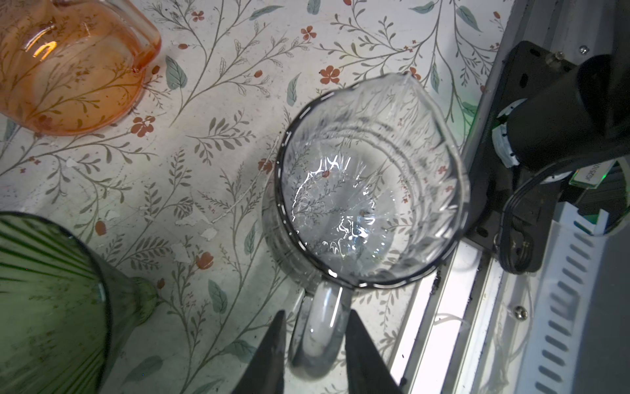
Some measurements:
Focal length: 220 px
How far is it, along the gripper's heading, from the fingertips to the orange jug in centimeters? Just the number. 16.5
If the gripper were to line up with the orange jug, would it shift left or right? left
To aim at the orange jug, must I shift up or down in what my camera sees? up
